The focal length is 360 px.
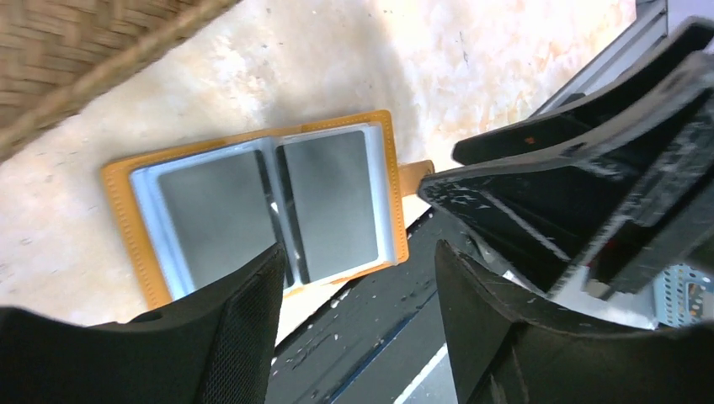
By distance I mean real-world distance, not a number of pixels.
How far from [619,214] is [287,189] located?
15.6 centimetres

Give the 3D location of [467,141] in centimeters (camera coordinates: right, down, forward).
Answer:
(6.2, -3.5, 21.4)

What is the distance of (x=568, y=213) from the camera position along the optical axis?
148 mm

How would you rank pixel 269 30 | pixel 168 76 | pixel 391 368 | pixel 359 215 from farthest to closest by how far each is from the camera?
pixel 391 368 > pixel 359 215 > pixel 269 30 > pixel 168 76

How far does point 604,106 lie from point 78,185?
0.243 metres

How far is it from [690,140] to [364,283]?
7.95 inches

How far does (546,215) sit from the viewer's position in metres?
0.154

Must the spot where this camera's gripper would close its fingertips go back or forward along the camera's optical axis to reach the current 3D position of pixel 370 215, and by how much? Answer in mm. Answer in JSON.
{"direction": "forward", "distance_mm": 83}

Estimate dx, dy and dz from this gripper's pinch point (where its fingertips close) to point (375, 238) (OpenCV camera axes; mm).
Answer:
(8, 5, 89)

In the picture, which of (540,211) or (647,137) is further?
(540,211)

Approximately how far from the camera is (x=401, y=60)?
24.7cm

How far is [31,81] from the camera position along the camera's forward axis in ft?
0.480

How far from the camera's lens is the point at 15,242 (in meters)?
0.155

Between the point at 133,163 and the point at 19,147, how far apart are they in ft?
0.132

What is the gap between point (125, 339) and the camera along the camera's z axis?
0.048 meters

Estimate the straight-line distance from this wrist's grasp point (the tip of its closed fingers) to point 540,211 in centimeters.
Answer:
7.8

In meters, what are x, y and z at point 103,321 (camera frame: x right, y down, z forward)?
(-0.129, 0.060, 0.179)

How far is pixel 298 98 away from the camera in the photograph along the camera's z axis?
212 mm

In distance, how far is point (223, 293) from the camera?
91mm

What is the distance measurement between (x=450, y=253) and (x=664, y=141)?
74 mm

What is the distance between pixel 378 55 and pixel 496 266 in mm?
210

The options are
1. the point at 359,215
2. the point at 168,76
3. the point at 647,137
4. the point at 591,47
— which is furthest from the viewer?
the point at 591,47

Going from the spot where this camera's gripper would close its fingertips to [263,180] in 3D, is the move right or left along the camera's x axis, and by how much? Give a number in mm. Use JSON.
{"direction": "left", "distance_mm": 55}

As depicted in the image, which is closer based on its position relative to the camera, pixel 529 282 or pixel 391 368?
pixel 529 282

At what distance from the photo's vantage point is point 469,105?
292 millimetres

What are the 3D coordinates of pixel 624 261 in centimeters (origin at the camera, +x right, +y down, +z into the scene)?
(10.2, 2.3, 14.1)

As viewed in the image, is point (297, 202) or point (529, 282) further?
point (297, 202)
